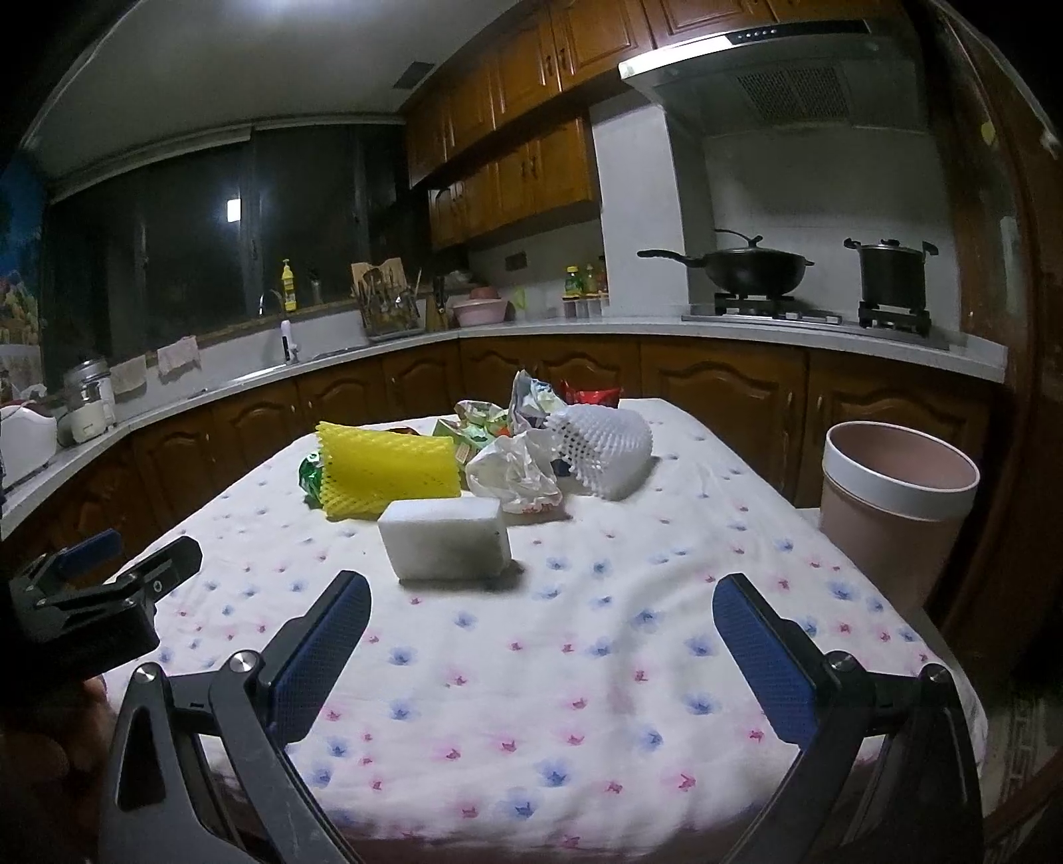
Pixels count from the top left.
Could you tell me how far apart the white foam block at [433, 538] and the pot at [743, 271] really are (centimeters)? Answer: 109.8
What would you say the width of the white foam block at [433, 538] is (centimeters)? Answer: 5.5
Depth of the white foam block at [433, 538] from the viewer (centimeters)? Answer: 25.1
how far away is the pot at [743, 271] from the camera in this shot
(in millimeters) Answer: 952
